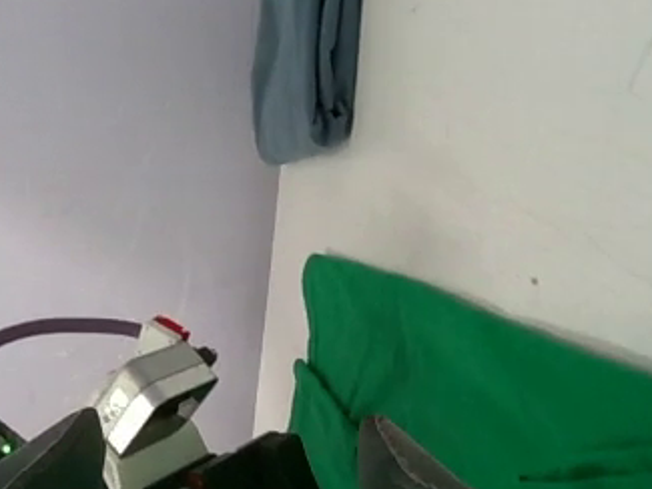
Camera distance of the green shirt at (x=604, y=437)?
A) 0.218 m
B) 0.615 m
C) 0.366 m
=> A
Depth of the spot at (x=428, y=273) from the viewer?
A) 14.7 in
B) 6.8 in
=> A
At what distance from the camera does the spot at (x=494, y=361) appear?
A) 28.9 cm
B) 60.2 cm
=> A
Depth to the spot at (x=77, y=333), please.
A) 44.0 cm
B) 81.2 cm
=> B
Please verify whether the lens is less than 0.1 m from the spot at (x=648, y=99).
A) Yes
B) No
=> B
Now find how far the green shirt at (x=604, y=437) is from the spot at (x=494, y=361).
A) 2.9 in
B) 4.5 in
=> A
